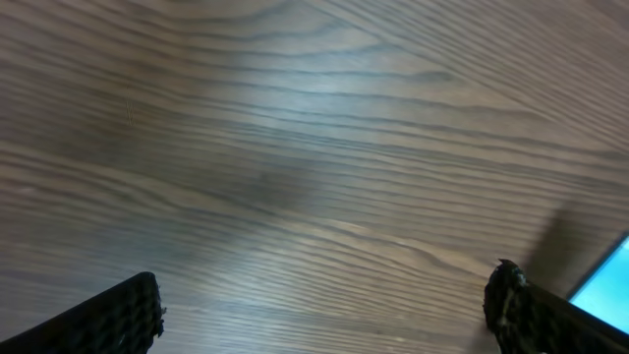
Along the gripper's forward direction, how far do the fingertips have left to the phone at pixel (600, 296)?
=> 5.9 in
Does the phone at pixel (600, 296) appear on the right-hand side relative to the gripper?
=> yes
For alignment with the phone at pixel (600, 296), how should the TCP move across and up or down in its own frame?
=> right by 10.6 in, then down by 6.3 in
